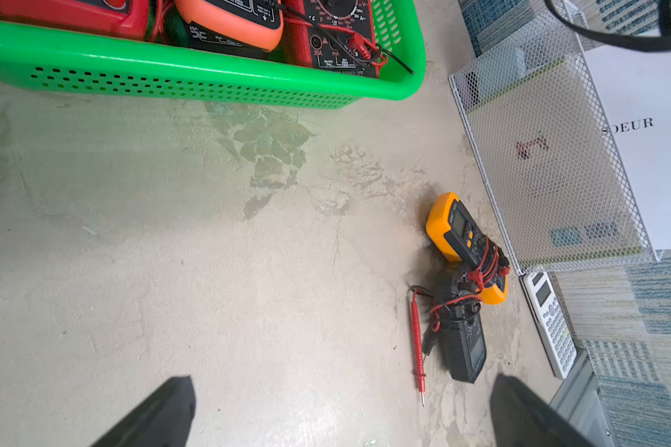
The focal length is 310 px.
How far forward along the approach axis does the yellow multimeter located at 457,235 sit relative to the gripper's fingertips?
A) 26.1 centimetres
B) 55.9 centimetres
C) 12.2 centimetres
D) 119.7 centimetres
A
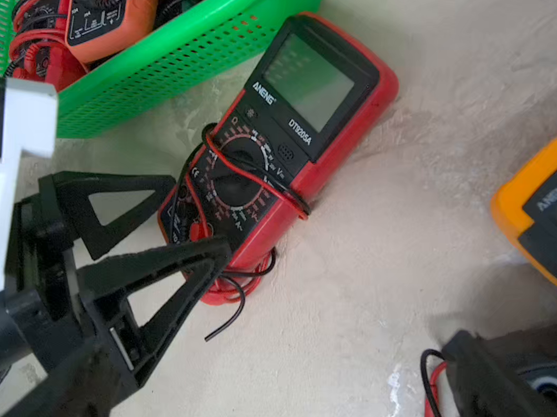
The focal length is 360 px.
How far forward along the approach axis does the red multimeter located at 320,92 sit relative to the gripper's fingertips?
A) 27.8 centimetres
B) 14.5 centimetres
B
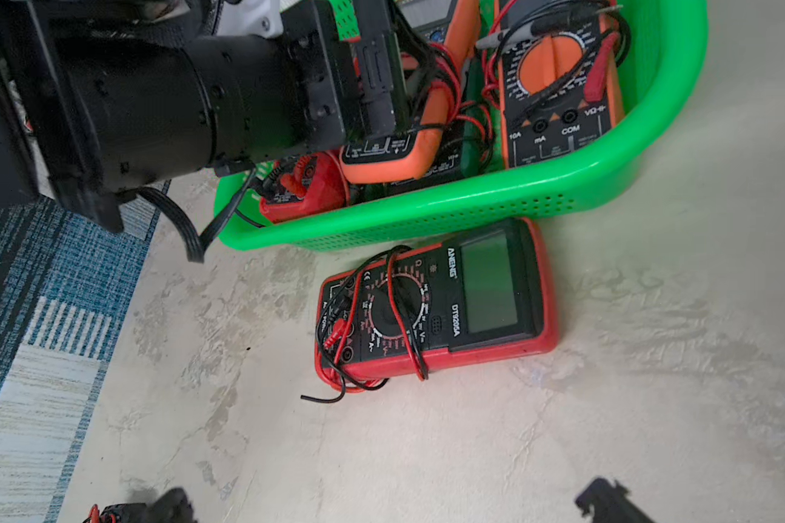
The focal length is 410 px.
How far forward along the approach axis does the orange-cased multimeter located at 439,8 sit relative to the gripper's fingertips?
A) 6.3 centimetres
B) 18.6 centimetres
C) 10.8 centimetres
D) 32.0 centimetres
D
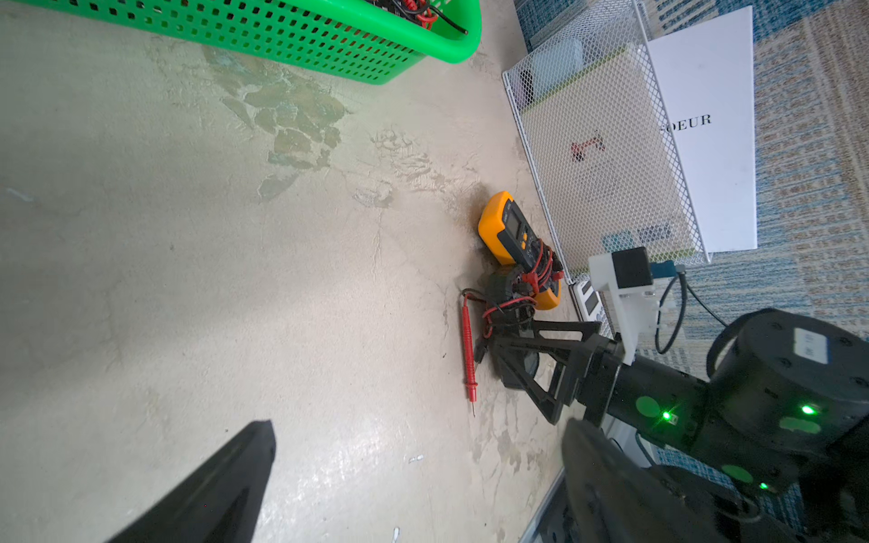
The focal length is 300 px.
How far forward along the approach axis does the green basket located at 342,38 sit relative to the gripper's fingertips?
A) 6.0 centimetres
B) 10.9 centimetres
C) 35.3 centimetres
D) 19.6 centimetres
D
